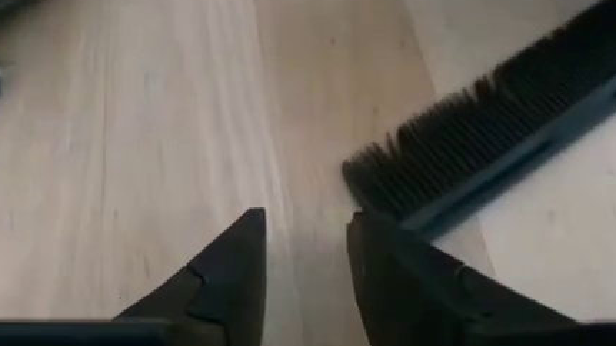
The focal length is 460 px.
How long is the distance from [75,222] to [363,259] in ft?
0.24

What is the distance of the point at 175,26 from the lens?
14.1 centimetres

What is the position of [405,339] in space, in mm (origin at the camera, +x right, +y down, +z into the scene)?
(15, 27, 78)

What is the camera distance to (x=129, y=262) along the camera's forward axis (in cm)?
11.2

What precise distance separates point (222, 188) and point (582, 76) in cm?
10.6

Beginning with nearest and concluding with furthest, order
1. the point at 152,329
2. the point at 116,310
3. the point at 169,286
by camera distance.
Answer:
the point at 152,329
the point at 169,286
the point at 116,310

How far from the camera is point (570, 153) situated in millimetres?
134

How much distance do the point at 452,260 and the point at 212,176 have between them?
66 millimetres

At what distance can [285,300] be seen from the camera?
0.11 metres

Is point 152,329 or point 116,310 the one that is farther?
point 116,310

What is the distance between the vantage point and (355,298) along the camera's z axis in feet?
0.38

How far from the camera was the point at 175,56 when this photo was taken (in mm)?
136

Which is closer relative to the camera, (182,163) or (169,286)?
(169,286)

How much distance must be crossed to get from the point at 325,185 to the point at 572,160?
0.07m

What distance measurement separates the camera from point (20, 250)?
0.362ft

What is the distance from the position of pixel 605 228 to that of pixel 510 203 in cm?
2.3

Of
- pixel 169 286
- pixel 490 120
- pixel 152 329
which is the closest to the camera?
pixel 152 329

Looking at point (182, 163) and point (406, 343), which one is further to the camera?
point (182, 163)

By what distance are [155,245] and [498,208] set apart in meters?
0.09

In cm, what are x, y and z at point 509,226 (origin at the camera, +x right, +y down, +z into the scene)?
(5.0, 1.3, 12.4)

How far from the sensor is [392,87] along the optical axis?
138 millimetres

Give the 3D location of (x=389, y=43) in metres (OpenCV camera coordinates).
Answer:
(0.025, -0.040, 0.144)

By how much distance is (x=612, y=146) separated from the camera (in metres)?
0.14
